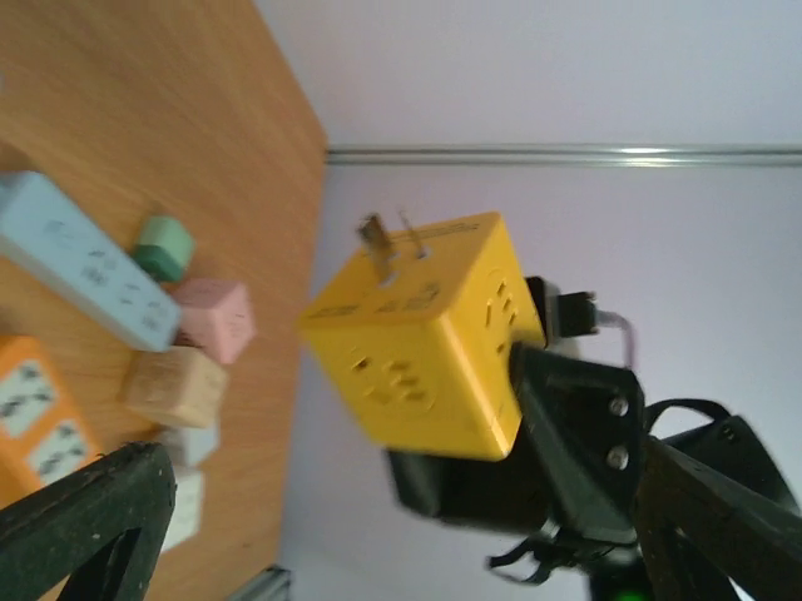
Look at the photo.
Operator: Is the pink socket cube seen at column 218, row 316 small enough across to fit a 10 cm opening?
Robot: yes
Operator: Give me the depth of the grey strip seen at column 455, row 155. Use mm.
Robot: roughly 877 mm
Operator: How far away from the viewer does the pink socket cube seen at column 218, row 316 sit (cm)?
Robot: roughly 43.1 cm
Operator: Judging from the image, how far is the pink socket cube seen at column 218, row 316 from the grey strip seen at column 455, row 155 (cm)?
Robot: roughly 58.3 cm
